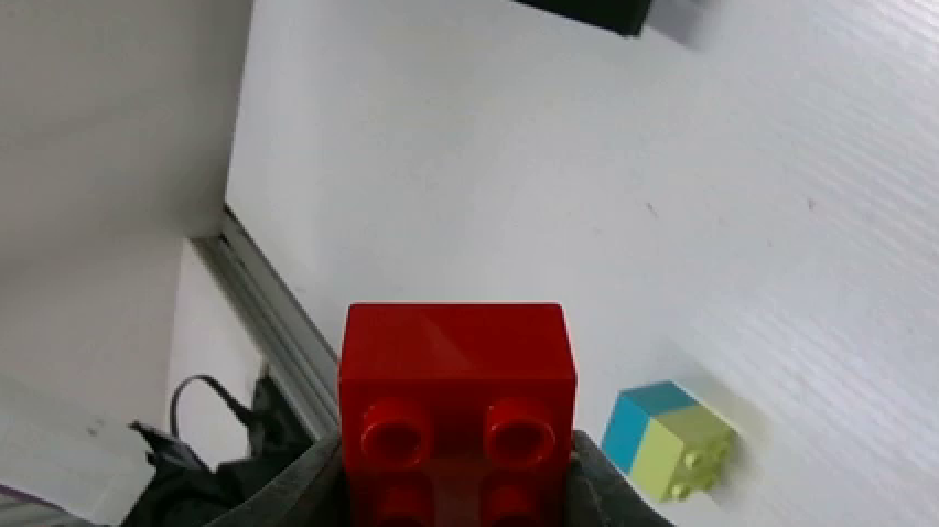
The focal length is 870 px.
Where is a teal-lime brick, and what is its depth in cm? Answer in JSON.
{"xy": [668, 439], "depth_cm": 34.5}
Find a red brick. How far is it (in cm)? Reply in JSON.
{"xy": [457, 477], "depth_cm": 12.2}
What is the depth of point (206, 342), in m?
0.817
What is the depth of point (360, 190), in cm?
57.2
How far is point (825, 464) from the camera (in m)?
0.325
